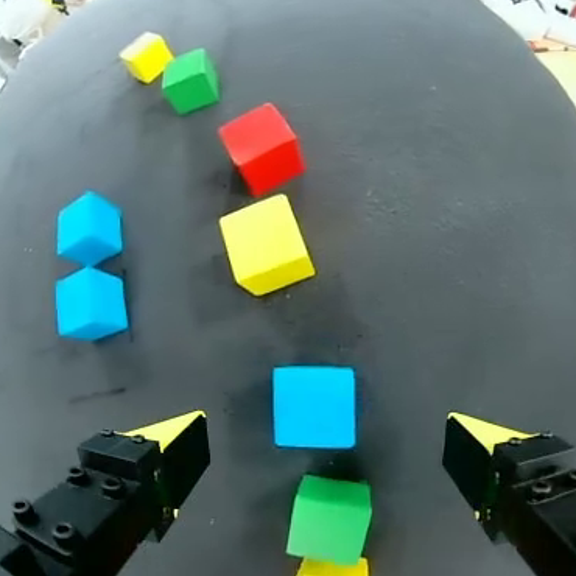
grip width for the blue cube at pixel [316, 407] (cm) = 3.1
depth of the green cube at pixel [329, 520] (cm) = 10.8
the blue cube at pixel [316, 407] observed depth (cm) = 11.7
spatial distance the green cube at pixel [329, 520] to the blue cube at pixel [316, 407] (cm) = 4.9
